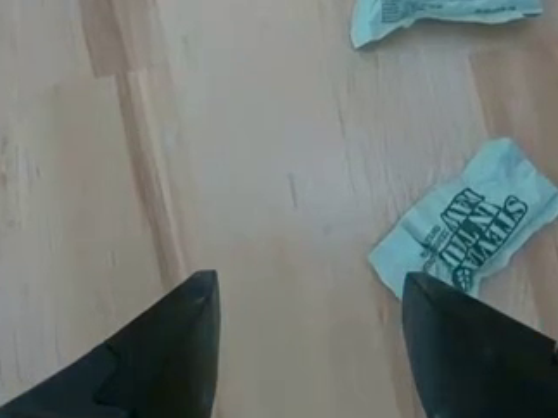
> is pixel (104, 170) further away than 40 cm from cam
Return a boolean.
False
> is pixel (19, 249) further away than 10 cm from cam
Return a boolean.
True
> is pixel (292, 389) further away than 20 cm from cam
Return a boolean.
False
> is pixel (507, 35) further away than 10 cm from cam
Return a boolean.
True
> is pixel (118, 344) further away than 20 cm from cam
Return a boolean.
False
